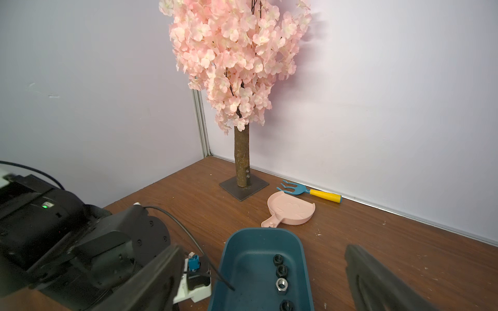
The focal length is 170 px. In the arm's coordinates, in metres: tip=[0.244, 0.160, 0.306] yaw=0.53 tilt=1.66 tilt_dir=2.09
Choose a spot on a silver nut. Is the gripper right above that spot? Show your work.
Silver nut: at (282, 284)
Spot straight below the gripper: below the picture
Offset right in the picture ~ 0.030 m
Offset up in the picture ~ 0.181 m
Picture right, in the arm's axes = (cos(yaw), sin(yaw)) = (cos(0.53), sin(0.53)) = (0.863, 0.506)
Picture up, in the arm's axes = (-sin(yaw), cos(yaw)) = (-0.506, 0.863)
Move = offset right * picture right + offset up * picture up = 0.030 * (0.863, 0.506) + 0.181 * (-0.506, 0.863) = (-0.066, 0.171) m
New position = tip + move = (0.244, 0.160) + (-0.066, 0.171) = (0.178, 0.331) m
Length of the move = sqrt((-0.066)**2 + 0.171**2) = 0.183 m
Lined up (within 0.02 m)? 0.183 >= 0.02, so no
